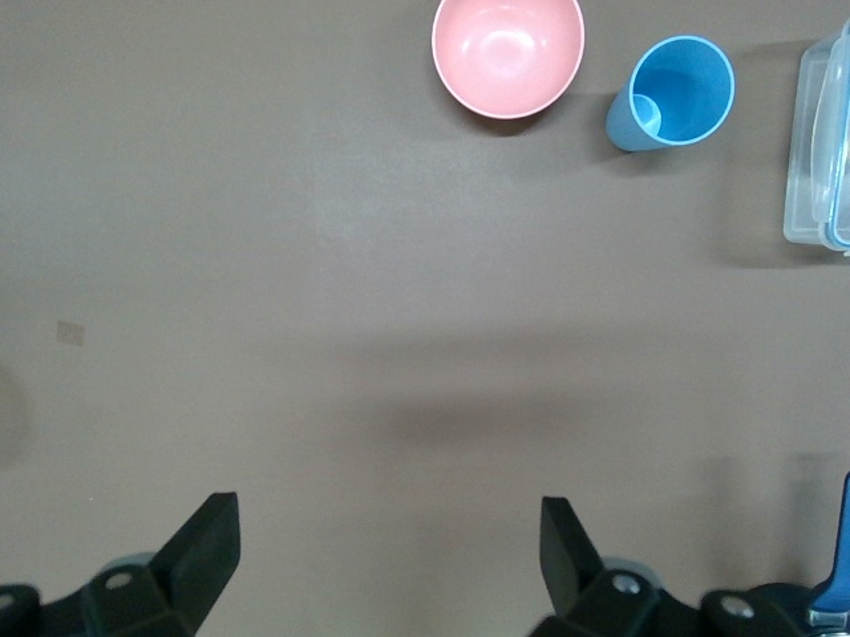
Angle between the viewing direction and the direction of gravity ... 8°
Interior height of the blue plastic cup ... 0.102 m
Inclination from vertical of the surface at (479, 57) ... 80°
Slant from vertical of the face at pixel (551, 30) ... 48°
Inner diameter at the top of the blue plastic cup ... 0.077 m
